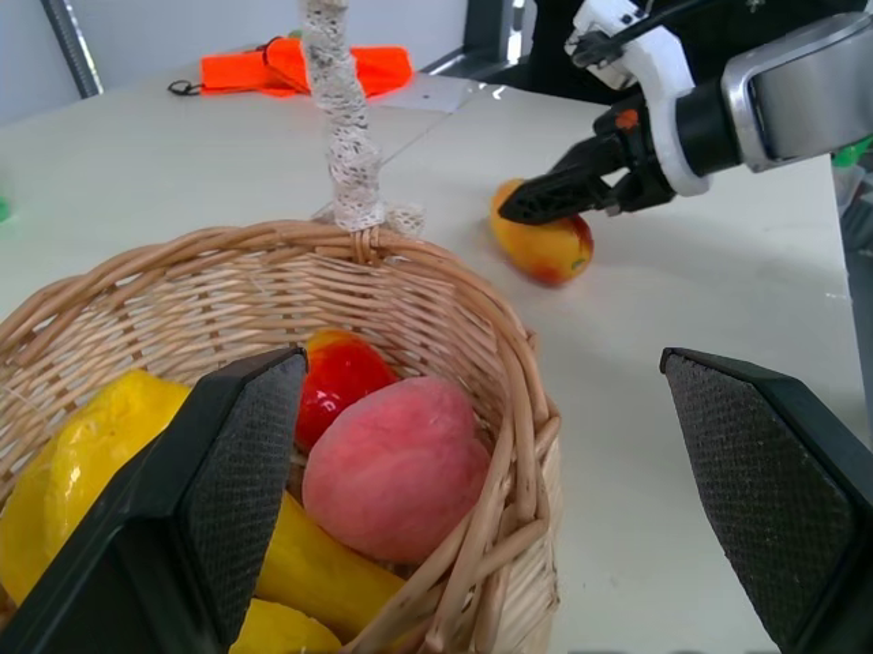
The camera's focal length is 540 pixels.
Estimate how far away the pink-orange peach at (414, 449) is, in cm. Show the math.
Physical size ≈ 6.6 cm
Endpoints: (339, 540), (463, 391)
Size in the image = √((463 − 339)² + (540 − 391)²) = 194 px
Distance = focal length × physical size / size in the image = 540 × 6.6 / 194 = 18.4 cm
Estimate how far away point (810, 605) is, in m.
0.064
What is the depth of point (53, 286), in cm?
20.3
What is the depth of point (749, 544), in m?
0.077
